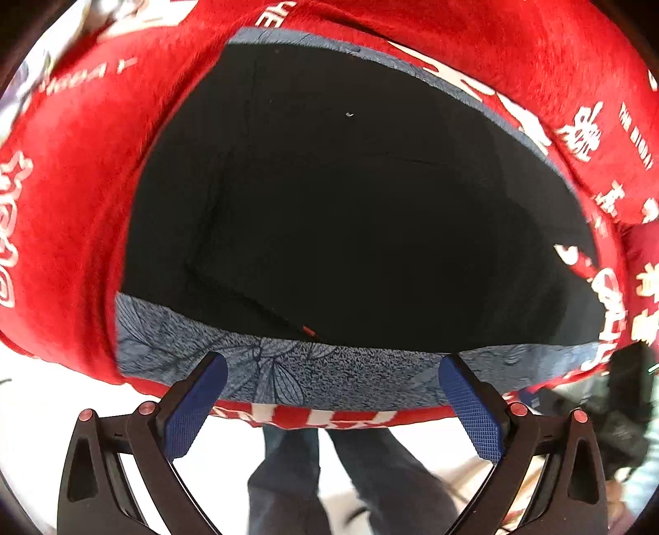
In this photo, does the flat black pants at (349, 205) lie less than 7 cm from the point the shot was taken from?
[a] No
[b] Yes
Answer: [a] No
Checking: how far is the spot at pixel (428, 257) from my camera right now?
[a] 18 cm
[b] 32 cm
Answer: [a] 18 cm
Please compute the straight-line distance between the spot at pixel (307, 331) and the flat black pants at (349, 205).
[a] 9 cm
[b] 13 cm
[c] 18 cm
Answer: [a] 9 cm
